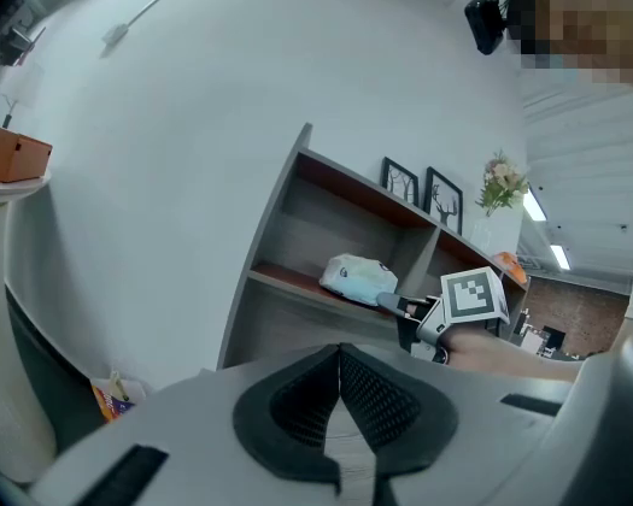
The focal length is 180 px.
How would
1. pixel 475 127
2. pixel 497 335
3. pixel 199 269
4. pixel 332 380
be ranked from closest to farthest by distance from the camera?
pixel 332 380 < pixel 497 335 < pixel 199 269 < pixel 475 127

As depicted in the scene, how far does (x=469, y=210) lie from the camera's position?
47.9cm

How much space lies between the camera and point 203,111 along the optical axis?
363mm

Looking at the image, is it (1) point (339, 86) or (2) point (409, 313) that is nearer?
(2) point (409, 313)

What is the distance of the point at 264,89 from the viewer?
0.377 m

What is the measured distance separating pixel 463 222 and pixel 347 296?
1.578ft

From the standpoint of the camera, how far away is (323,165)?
29.0 cm

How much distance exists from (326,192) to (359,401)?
0.403 metres

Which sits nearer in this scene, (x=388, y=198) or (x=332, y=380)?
(x=332, y=380)

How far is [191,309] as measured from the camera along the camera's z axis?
390 mm

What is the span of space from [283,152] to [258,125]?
0.097 metres

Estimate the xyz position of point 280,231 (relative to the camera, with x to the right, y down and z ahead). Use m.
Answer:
(-0.082, -0.047, 0.411)

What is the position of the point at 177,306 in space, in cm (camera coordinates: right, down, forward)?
(-33.7, 12.8, 38.6)

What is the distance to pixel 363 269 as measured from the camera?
320 mm

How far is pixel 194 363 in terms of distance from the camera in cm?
39.4

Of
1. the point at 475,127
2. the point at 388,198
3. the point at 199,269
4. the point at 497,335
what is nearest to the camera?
the point at 497,335

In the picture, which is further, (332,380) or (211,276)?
(211,276)

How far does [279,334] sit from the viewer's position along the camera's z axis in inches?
16.82

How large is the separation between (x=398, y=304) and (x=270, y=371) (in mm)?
232

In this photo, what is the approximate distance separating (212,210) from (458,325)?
49.8 centimetres

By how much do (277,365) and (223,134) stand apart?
0.495 metres

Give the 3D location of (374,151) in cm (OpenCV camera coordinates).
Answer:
(14.6, -27.0, 42.4)

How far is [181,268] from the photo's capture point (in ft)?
1.259
